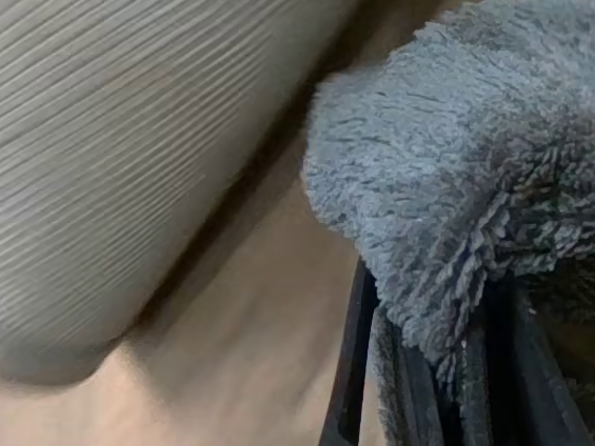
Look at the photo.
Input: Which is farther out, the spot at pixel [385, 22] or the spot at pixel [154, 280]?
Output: Looks like the spot at pixel [154, 280].
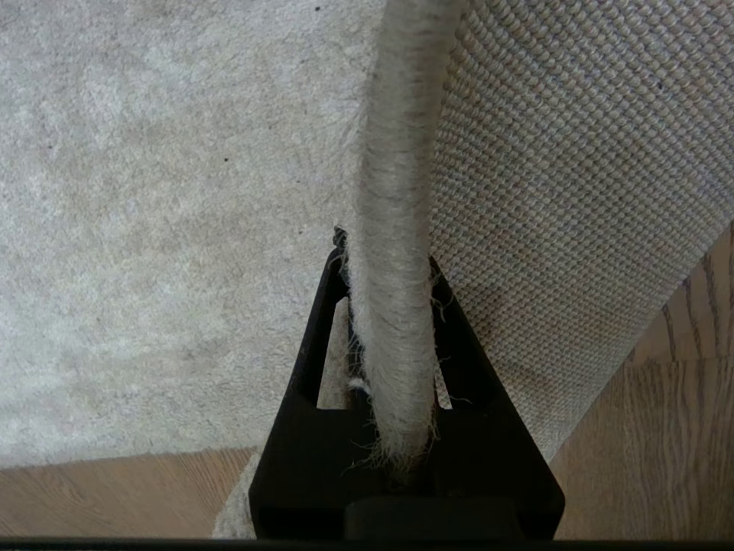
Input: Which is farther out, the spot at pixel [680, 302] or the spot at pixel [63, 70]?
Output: Looks like the spot at pixel [680, 302].
